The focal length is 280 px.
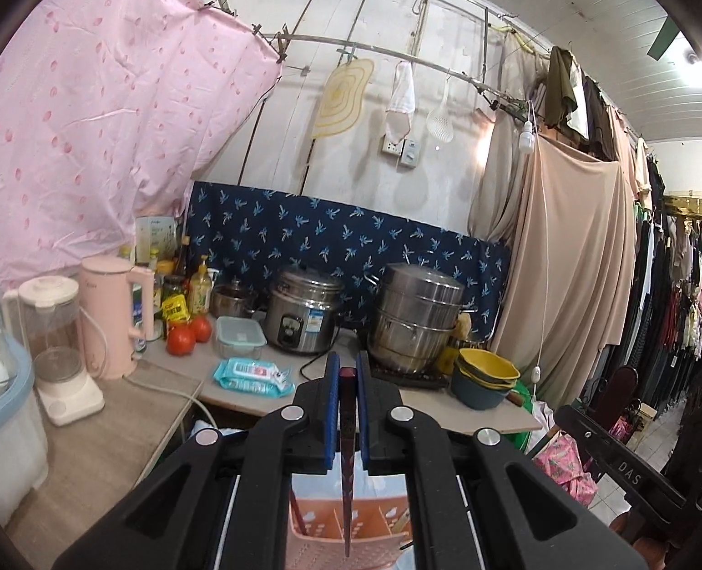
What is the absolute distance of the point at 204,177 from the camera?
1044 millimetres

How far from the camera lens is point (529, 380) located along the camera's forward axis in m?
1.199

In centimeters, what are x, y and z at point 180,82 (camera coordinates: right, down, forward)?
(-55.1, -65.9, 59.8)

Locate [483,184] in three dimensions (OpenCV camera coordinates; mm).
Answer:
(636, -480, 1173)

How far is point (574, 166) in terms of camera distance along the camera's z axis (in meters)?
0.947

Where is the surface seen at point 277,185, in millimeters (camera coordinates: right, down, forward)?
(-317, -431, 1125)

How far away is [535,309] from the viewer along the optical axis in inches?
41.78

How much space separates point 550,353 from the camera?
1.108 meters

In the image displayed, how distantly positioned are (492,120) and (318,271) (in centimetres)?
116.9

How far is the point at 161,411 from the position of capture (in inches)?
15.95

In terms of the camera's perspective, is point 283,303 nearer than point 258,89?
Yes

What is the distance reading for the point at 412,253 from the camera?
113.2cm

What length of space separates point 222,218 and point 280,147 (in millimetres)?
399

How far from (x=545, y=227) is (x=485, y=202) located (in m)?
0.314

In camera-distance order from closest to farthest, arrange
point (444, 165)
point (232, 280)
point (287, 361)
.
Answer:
1. point (287, 361)
2. point (232, 280)
3. point (444, 165)

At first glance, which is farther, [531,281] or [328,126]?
[531,281]

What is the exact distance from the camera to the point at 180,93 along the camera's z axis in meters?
0.624

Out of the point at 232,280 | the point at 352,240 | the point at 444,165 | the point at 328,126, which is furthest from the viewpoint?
the point at 444,165

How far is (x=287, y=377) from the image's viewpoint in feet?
2.376

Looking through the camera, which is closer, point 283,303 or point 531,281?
point 283,303

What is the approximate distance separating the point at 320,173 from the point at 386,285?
602mm

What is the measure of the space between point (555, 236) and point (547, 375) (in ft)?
2.308

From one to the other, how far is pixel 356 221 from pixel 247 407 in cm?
78.3
